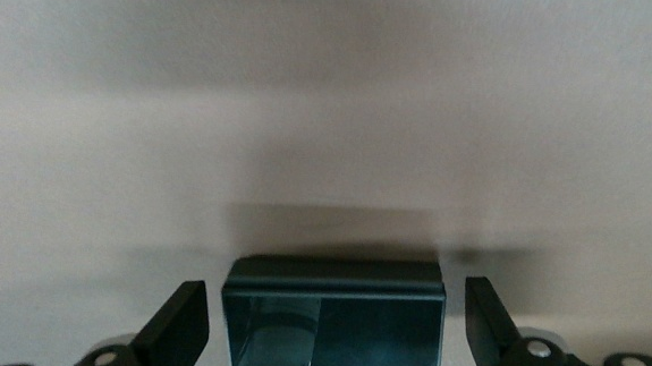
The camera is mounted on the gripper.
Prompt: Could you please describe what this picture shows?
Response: A dark object with a glossy front sits between two black gripper fingers, against a plain, pale surface with soft shadows.

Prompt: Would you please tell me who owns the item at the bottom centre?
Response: I'm sorry, but I can't tell who owns it from the photo.

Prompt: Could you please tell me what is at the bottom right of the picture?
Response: A black gripper finger

